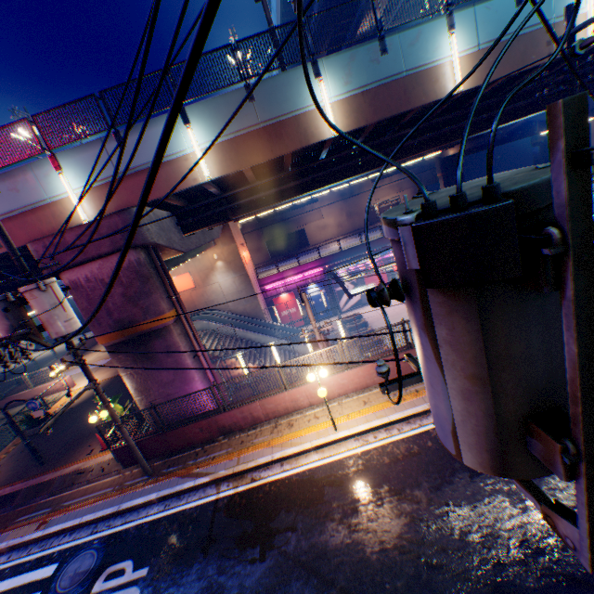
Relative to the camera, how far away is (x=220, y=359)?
22.1m

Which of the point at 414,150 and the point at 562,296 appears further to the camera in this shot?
the point at 414,150

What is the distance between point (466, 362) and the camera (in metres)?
1.55

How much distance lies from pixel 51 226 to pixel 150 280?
14.1 feet

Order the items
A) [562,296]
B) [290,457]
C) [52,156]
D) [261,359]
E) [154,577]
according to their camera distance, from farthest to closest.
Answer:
1. [261,359]
2. [52,156]
3. [290,457]
4. [154,577]
5. [562,296]

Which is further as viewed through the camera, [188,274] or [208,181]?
[188,274]

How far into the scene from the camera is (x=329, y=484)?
857cm

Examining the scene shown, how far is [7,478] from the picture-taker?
13.7 meters

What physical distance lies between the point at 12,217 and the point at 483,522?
57.6 feet

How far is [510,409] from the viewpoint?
155cm

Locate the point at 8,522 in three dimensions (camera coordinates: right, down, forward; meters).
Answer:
(-10.87, 8.49, 11.20)

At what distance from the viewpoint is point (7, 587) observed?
8875 mm

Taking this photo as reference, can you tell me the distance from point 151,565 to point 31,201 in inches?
504

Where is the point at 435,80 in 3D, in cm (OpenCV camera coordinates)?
(515, -804, 1102)

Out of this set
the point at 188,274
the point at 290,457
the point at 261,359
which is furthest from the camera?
the point at 188,274

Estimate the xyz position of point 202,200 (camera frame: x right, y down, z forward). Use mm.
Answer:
(-4698, -4791, 14812)

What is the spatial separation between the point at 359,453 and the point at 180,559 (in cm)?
566

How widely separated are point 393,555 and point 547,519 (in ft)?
21.3

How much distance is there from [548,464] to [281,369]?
1006 centimetres

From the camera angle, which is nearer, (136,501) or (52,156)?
(136,501)

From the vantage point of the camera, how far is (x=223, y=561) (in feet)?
24.7

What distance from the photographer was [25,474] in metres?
13.5

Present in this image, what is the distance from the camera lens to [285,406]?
38.2 ft
